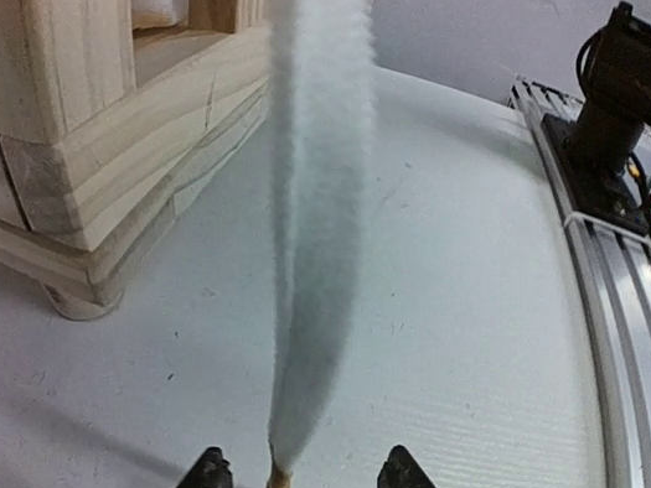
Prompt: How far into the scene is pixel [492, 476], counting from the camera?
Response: 0.147 metres

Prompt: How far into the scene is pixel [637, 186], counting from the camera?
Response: 0.321 metres

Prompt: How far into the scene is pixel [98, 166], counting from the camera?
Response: 0.068 metres

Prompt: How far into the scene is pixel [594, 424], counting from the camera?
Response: 0.169 metres

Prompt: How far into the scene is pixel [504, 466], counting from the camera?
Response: 0.151 metres

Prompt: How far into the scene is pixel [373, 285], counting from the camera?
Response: 0.217 metres

